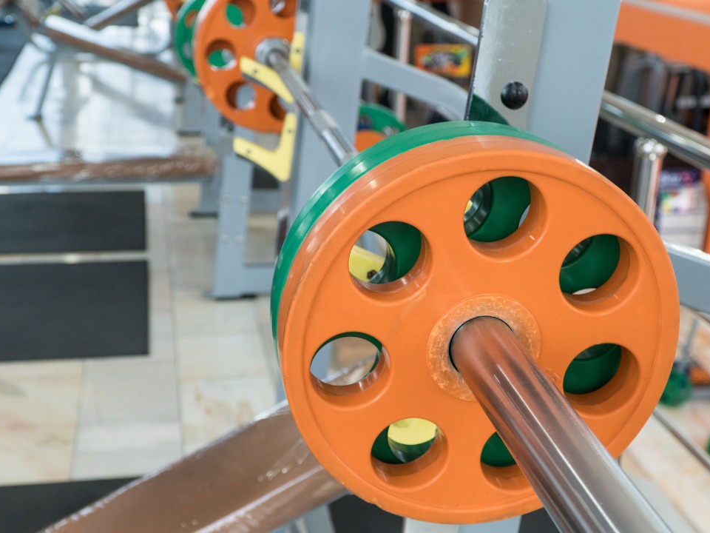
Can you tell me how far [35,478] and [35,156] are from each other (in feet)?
5.59

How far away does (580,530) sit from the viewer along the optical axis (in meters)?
0.42

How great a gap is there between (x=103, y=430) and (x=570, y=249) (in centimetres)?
224

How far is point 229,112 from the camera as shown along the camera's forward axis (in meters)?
2.04

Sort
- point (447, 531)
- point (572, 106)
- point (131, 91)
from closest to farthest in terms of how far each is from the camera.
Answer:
point (572, 106), point (447, 531), point (131, 91)

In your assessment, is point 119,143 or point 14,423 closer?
point 14,423

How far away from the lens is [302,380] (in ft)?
1.86

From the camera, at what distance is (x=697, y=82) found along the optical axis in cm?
868

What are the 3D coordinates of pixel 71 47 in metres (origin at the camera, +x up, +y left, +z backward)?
(1.55, 2.01, -5.64)

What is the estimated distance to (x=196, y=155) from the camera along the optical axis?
3646mm

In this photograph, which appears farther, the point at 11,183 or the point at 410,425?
the point at 11,183

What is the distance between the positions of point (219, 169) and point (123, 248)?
2.06 feet

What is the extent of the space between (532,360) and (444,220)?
4.4 inches

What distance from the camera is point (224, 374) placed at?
2.93m

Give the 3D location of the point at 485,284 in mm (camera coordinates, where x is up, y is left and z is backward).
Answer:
(-13, -95, -584)

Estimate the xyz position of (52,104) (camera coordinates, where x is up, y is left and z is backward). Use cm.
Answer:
(127, 238, -627)

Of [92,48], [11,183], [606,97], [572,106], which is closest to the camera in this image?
[572,106]

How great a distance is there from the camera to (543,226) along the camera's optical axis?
0.58 meters

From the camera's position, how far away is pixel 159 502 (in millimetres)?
1163

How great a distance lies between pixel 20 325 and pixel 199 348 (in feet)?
2.31

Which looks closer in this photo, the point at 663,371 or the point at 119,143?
the point at 663,371

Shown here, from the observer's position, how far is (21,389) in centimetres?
272

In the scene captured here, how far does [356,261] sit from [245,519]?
1.60 ft
